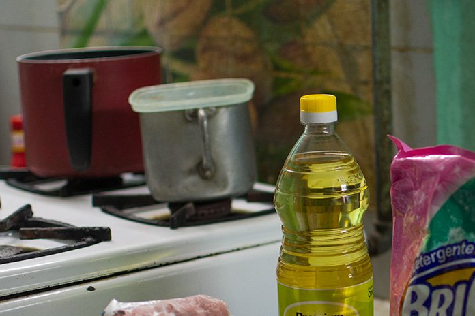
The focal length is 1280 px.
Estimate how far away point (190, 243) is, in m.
1.321
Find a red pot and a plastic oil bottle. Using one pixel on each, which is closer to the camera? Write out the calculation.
Red pot: at (84, 109), depth ≈ 149.4 cm
Plastic oil bottle: at (323, 260), depth ≈ 116.6 cm
Comparison: 116.6 < 149.4
Closer to the camera: plastic oil bottle
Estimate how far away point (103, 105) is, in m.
1.548
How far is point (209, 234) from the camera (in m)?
1.338
